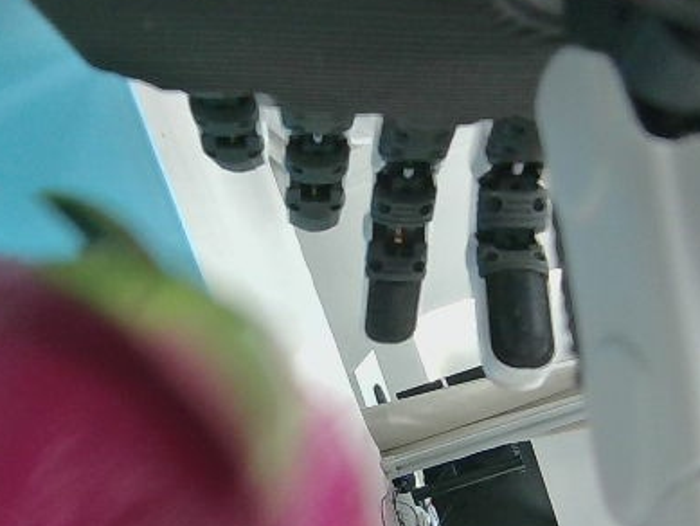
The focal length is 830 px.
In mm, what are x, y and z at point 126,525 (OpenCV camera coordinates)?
(-35, 41, 128)

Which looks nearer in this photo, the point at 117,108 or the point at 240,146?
the point at 240,146

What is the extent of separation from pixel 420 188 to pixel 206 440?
0.093m

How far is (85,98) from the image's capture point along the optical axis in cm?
36.1

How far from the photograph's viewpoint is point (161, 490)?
13.0 centimetres

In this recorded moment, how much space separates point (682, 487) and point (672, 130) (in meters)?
0.031

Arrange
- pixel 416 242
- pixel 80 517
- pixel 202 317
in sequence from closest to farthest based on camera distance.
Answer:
1. pixel 80 517
2. pixel 202 317
3. pixel 416 242

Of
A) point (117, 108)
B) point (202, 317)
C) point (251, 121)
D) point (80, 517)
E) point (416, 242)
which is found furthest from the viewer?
point (117, 108)

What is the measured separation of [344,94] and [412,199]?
0.354ft

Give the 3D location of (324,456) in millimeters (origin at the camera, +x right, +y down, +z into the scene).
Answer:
(-5, 36, 151)

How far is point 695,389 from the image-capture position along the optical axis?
6.9cm

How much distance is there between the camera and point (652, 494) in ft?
0.231

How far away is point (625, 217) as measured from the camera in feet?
0.243

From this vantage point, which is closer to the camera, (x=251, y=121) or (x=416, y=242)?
(x=251, y=121)

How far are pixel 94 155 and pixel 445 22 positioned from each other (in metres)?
0.300

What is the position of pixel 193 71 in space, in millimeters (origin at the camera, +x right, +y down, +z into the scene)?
(-19, -23, 99)

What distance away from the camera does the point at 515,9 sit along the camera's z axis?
0.269ft

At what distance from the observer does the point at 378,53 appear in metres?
0.092

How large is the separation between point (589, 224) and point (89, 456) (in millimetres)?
90

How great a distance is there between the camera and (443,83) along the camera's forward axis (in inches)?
3.80

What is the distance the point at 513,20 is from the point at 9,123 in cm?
32.2

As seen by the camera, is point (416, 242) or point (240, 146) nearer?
point (240, 146)

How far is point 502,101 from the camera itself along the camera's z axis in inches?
3.91
